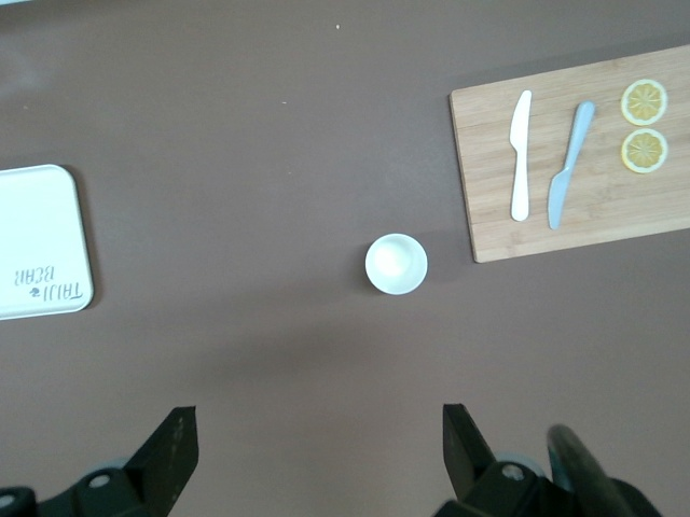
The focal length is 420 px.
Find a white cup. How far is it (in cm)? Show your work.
Position in the image: (396, 264)
Edge pixels: (366, 264), (427, 264)
Apparent span = 427 - 366 = 61 px
Actual span ≈ 7.8 cm
Depth = focal length · actual span / apparent span = 420 · 7.8 / 61 = 53.7 cm
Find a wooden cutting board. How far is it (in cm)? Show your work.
Position in the image: (615, 204)
Edge pixels: (568, 69), (597, 242)
Apparent span = √((597 - 568)² + (242 - 69)²) = 175 px
Actual span ≈ 23.6 cm
Depth = focal length · actual span / apparent span = 420 · 23.6 / 175 = 56.6 cm
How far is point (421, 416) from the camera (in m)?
0.62
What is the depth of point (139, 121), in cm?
60.1
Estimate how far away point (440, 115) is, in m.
0.58
